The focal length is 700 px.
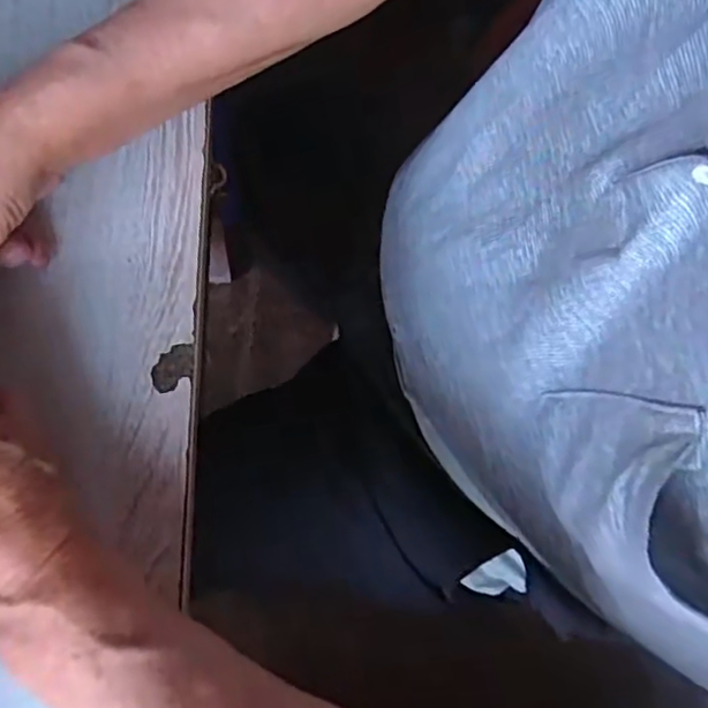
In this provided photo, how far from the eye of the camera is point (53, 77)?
0.28 meters

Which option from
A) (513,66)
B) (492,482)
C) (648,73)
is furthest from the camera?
(492,482)

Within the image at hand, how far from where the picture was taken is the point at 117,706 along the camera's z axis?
26.6 centimetres

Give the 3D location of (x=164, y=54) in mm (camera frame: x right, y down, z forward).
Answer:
(-86, -135, 289)

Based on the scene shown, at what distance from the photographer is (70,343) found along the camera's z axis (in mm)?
345

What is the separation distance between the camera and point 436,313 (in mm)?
401

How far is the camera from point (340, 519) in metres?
0.56

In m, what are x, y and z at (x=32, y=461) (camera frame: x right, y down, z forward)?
(-0.139, 0.045, 0.287)

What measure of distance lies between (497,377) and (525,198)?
9.1 centimetres

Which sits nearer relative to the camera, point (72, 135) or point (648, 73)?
point (648, 73)

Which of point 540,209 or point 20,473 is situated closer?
point 20,473

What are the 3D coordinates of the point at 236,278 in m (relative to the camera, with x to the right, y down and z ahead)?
(-0.202, -0.131, 1.139)

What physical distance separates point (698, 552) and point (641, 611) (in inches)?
1.42

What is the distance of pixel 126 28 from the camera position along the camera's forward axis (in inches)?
11.14

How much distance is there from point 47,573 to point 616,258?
24.9 cm

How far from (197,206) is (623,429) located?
0.23 metres

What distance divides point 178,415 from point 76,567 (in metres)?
0.09

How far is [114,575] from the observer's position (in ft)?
0.94

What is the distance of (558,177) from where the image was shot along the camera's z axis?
0.31 meters

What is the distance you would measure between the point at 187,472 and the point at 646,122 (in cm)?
24.2

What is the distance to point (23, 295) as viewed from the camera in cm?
34.4

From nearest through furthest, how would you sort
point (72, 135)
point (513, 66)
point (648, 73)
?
point (648, 73) → point (72, 135) → point (513, 66)

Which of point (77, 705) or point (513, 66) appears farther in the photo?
point (513, 66)
